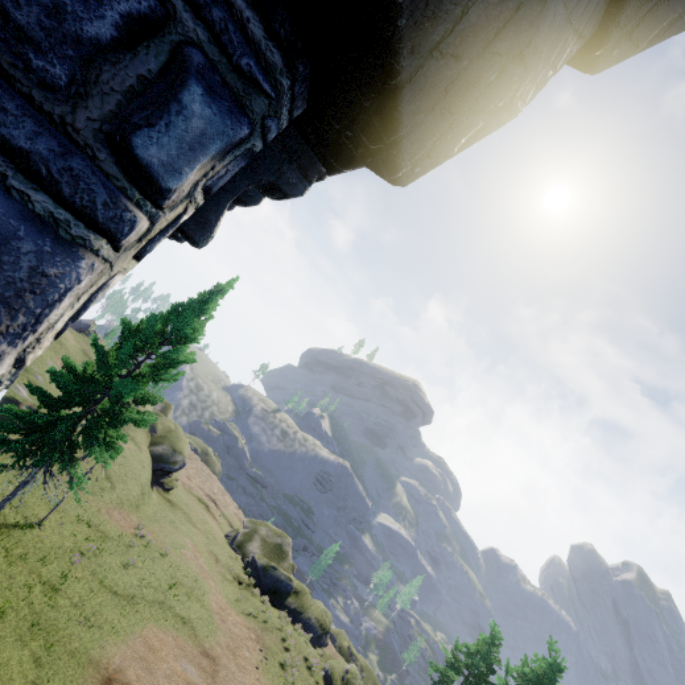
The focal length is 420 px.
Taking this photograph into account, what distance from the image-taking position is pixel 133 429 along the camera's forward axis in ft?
165

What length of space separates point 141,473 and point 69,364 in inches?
1132

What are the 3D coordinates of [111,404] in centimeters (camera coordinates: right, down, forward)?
(-928, 246, 1783)

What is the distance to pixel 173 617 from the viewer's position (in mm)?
27109

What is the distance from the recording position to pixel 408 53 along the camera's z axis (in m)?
1.30

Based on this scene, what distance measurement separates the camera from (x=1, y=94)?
4.02 ft

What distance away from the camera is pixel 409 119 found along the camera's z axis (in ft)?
5.11

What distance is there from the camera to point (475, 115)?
1.76 m

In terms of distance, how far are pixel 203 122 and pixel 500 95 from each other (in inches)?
48.0

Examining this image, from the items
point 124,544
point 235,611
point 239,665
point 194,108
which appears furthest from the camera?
point 235,611

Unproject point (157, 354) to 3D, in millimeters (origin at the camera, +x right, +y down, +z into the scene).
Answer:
(-7655, 442, 18233)

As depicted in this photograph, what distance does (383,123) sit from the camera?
1606 mm

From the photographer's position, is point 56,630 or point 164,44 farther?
point 56,630

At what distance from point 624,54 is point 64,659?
24577 millimetres

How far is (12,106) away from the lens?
1.24 meters

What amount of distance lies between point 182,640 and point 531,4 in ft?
105

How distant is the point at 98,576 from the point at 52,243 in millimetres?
28860

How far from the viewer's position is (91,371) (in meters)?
18.5

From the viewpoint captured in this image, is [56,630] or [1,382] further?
[56,630]

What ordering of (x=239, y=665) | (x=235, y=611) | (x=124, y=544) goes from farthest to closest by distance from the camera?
1. (x=235, y=611)
2. (x=124, y=544)
3. (x=239, y=665)

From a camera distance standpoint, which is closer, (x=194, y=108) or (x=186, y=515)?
(x=194, y=108)

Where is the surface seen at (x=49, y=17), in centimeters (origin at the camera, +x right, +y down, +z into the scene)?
(-83, -92, 123)

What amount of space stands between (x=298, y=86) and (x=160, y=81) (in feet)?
1.88
